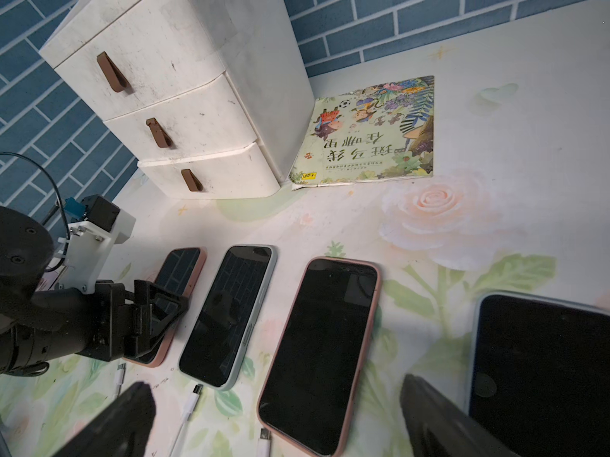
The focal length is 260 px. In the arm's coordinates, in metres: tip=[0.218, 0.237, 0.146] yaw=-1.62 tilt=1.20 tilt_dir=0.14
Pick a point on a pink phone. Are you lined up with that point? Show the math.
Pink phone: pixel (306, 398)
Going straight down, the gripper lands at: (355, 433)
Error right in the image ≈ -0.032 m
Error up in the image ≈ 0.022 m
Image right, in the arm's axes = (cos(yaw), sin(yaw)) = (cos(-1.62), sin(-1.62)) = (-0.049, -0.999)
Image up, in the arm's axes = (-sin(yaw), cos(yaw)) = (0.999, -0.049)
Move = error right × image right + error up × image up = -0.032 × (-0.049, -0.999) + 0.022 × (0.999, -0.049) = (0.024, 0.031) m
New position = tip + move = (0.218, 0.237) + (0.024, 0.031) = (0.242, 0.268) m
Length of the move = √(0.024² + 0.031²) = 0.039 m
Lined up (within 0.02 m)? 0.039 ≥ 0.02, so no
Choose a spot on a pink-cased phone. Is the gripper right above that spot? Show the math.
Pink-cased phone: pixel (376, 294)
Going straight down, the gripper lands at: (355, 433)
Error right in the image ≈ 0.038 m
Error up in the image ≈ 0.093 m
Image right, in the arm's axes = (cos(yaw), sin(yaw)) = (cos(-1.62), sin(-1.62)) = (-0.049, -0.999)
Image up, in the arm's axes = (-sin(yaw), cos(yaw)) = (0.999, -0.049)
Move = error right × image right + error up × image up = 0.038 × (-0.049, -0.999) + 0.093 × (0.999, -0.049) = (0.091, -0.043) m
New position = tip + move = (0.218, 0.237) + (0.091, -0.043) = (0.309, 0.194) m
Length of the move = √(0.091² + (-0.043)²) = 0.101 m
Lined up (within 0.02 m)? 0.101 ≥ 0.02, so no
